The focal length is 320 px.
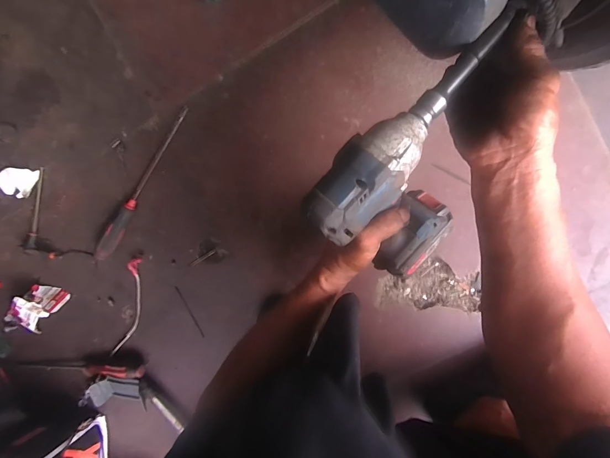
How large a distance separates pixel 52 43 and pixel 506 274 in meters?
0.78

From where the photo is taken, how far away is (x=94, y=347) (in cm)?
63.2

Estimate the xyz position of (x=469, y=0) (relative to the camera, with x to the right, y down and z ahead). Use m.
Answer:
(0.126, -0.175, 0.243)

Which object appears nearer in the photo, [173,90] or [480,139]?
[480,139]

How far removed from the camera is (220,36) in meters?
0.53

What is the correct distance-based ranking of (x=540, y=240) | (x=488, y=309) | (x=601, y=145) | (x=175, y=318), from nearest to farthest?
(x=540, y=240)
(x=488, y=309)
(x=601, y=145)
(x=175, y=318)

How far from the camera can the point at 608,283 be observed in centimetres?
50.1

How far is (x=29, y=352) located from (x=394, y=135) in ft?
2.71

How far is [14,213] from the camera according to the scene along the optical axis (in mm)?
631

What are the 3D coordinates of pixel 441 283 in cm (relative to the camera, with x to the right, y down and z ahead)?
(23.4, 9.4, 54.4)

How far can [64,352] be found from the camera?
0.63 meters

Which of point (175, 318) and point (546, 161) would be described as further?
point (175, 318)

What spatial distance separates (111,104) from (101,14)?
0.15 metres

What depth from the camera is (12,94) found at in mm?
592

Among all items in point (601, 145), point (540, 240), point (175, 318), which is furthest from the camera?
point (175, 318)

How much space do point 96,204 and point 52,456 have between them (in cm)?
42.8

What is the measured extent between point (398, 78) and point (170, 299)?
1.838 feet

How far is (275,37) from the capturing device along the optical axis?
0.52m

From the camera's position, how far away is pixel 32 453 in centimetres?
52.5

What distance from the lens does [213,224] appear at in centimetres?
57.5

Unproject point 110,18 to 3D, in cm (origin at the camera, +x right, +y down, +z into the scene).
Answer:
(-34.0, -36.7, 55.2)

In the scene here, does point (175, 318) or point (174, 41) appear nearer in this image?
point (174, 41)

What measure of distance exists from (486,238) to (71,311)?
733 mm
